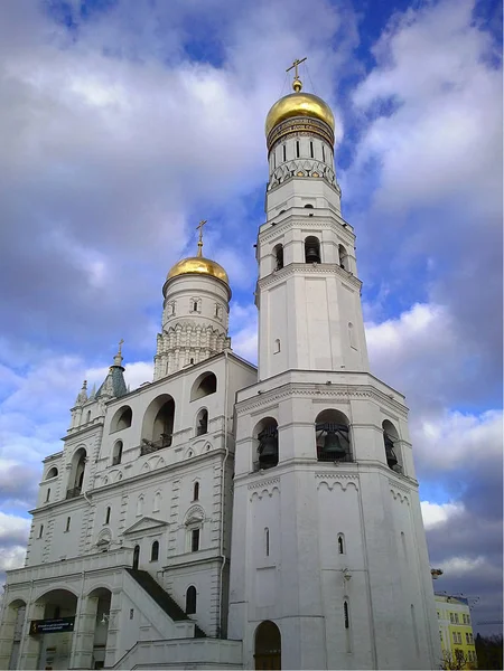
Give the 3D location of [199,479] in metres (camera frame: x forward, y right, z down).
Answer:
(26.62, -2.28, 6.29)

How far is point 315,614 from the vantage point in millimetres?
19172

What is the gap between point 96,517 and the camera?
1209 inches

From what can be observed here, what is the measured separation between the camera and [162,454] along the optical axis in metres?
29.0

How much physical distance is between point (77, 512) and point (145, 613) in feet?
35.6

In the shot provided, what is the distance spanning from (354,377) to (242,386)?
6507mm

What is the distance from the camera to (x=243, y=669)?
19.9m

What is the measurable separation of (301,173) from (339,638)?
21.0m

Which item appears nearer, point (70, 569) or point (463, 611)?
point (70, 569)

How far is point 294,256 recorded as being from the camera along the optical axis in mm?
27641

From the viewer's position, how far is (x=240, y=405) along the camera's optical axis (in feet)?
82.2

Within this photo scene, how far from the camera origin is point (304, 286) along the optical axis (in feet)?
88.0

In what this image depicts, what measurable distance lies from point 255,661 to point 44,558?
17016 mm

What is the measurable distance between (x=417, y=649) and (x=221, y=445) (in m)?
10.8

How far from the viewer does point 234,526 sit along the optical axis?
22.6 m

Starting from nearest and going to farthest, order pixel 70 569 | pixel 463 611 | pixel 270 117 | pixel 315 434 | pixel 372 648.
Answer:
pixel 372 648
pixel 315 434
pixel 70 569
pixel 270 117
pixel 463 611

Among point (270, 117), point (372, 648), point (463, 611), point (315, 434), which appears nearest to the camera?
point (372, 648)

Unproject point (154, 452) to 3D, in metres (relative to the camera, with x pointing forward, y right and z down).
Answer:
(29.52, -4.75, 5.67)

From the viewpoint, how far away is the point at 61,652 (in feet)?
93.2

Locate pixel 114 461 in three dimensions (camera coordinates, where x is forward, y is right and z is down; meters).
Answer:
(31.84, -7.17, 6.59)

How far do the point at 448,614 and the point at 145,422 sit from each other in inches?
1492

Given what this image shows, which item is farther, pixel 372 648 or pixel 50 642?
pixel 50 642

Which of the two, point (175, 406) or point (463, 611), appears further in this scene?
point (463, 611)
